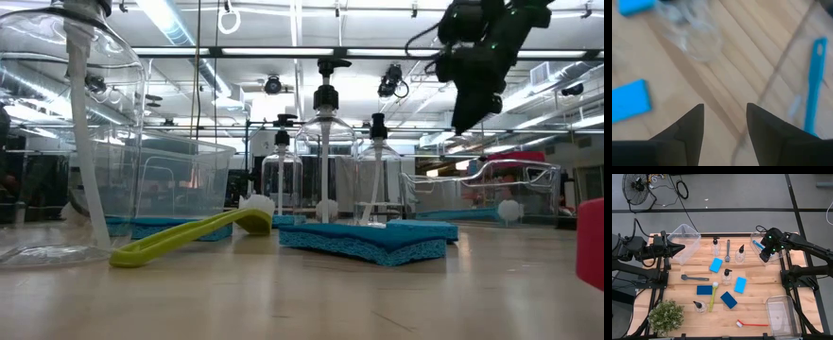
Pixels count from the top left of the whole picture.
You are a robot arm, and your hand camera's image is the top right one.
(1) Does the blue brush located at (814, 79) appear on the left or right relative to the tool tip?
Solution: right
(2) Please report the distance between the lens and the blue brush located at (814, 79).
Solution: 9.4 inches
